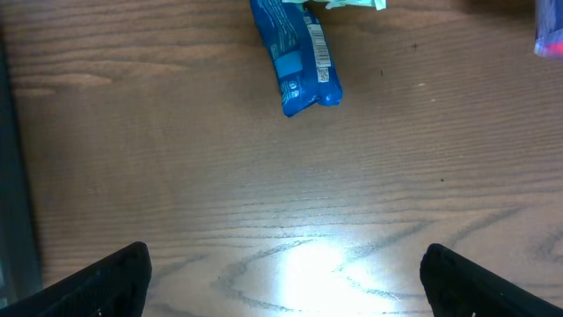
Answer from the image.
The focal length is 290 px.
To reach the barcode at pixel (315, 31), the hand has to go right.
The planar move that aligns the end effector with the blue packet at pixel (290, 27) is 0.6 centimetres right and 6.6 centimetres up.
To face the barcode at pixel (315, 31) head-on, the arm should shift in its camera frame up.
To be level with the blue packet at pixel (290, 27), the gripper must still advance 18.6 centimetres.
To be level with the barcode at pixel (315, 31), the gripper must still advance 18.4 centimetres.
